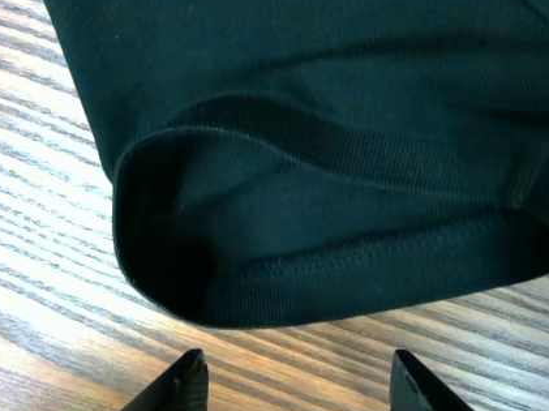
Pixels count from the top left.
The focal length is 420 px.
In the tool frame, the shirt at <380, 141> is offset from the fingertips by 2.2 centimetres to the right, 4.1 centimetres up and 4.2 centimetres forward.
